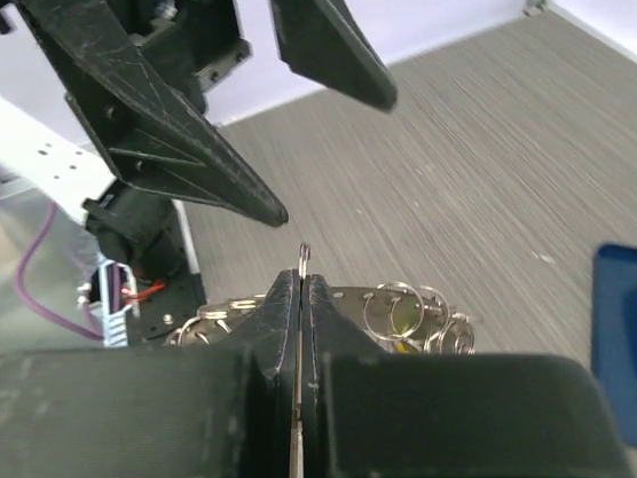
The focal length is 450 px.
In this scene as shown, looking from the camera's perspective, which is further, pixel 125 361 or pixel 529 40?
pixel 529 40

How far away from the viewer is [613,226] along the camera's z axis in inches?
19.93

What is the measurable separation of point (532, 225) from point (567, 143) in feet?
0.493

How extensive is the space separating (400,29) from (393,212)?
1.321 ft

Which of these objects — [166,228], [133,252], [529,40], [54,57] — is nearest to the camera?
[54,57]

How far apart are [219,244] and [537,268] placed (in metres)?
0.377

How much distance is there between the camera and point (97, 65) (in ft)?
0.470

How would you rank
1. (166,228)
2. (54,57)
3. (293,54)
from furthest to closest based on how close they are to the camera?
(166,228) → (293,54) → (54,57)

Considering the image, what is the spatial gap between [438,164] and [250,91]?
354 millimetres

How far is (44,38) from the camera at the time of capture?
14.2 cm

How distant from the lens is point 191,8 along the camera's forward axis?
19.8cm

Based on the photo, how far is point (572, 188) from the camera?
0.546 m

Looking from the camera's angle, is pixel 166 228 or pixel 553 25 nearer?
pixel 166 228

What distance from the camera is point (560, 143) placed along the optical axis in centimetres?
59.1

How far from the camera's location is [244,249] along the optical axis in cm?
56.6

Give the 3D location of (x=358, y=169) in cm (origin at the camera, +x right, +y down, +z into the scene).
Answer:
(5.4, -9.6, 61.7)

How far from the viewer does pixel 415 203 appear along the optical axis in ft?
1.862

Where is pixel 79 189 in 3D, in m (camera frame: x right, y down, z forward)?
(-0.235, -0.048, 0.435)

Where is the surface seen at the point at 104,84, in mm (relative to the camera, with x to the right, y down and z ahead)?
(-71, -51, 146)

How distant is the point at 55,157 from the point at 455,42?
0.642 metres

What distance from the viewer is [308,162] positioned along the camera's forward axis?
64.0 cm

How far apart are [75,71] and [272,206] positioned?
0.278 ft

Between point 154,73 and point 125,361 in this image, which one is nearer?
point 125,361
